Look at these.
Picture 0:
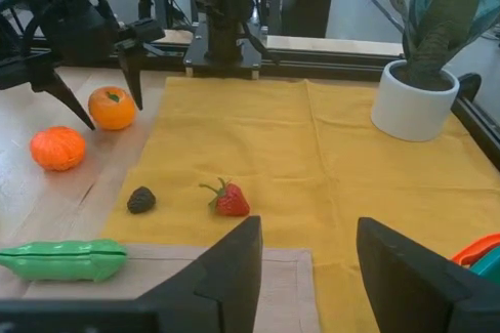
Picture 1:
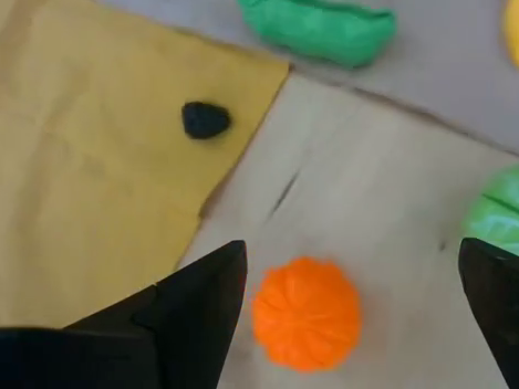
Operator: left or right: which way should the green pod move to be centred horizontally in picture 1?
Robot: left
